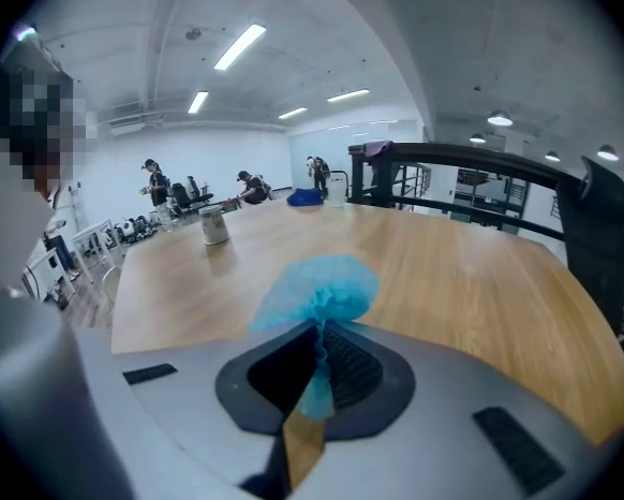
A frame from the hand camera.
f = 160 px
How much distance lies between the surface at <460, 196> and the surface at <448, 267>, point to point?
8.037 m
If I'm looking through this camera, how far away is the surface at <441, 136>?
3.966 m
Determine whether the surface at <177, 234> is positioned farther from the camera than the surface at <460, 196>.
No
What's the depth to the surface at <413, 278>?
0.233 m
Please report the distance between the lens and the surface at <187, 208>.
4.468 m
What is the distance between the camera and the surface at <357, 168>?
0.746 m
